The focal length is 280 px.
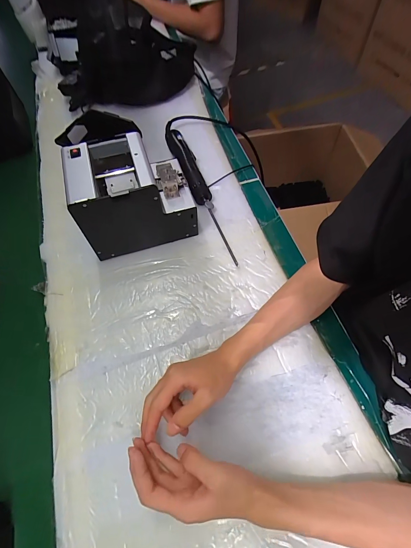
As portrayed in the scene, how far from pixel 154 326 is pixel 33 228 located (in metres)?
0.61

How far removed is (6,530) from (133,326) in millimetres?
270

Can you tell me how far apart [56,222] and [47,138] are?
28.0cm

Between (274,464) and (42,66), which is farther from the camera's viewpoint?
(42,66)

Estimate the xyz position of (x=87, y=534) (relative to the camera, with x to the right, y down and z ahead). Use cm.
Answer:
(-13.3, 29.3, 32.1)

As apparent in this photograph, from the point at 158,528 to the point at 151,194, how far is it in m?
0.41

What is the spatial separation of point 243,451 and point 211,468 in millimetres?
87

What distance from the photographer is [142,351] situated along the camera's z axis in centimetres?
42.2

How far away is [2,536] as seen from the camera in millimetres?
323

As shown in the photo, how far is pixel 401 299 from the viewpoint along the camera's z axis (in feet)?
0.96

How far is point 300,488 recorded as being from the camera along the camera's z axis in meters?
0.30

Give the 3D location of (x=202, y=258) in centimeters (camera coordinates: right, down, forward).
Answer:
(-0.5, -2.7, 50.0)

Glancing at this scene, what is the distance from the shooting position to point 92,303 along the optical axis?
0.46 meters

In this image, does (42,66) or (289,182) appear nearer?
(42,66)

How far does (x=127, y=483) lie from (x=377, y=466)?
30.2 cm

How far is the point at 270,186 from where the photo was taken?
54.81 inches

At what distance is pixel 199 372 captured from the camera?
343 millimetres

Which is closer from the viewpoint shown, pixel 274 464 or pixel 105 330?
pixel 274 464

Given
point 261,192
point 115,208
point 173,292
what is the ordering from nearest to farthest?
point 115,208
point 173,292
point 261,192

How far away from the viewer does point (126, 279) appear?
48.2 centimetres

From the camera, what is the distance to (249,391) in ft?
1.29

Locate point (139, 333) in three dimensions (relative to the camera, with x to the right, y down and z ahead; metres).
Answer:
(-0.100, 0.091, 0.436)

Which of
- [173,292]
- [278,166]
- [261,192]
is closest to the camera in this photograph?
[173,292]
